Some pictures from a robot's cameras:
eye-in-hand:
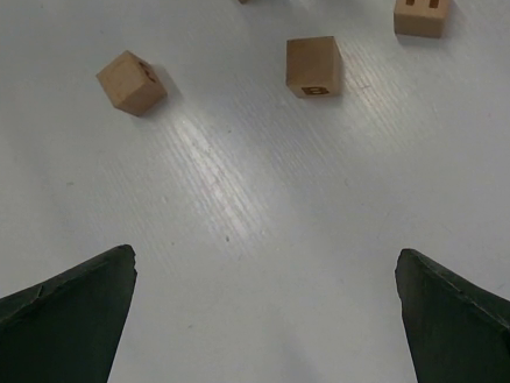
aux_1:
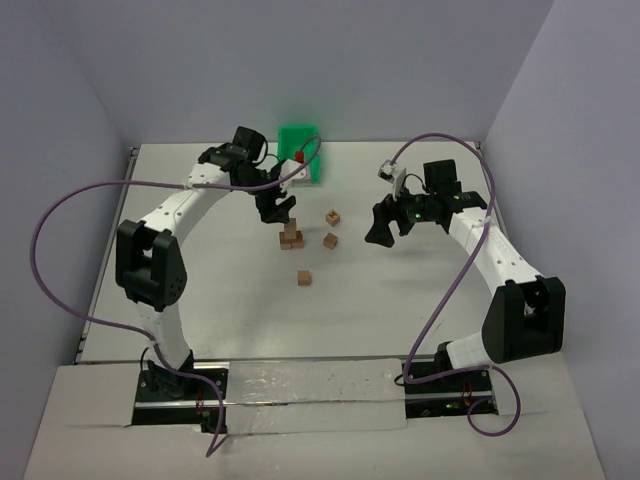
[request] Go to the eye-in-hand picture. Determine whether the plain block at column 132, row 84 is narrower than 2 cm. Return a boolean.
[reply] false
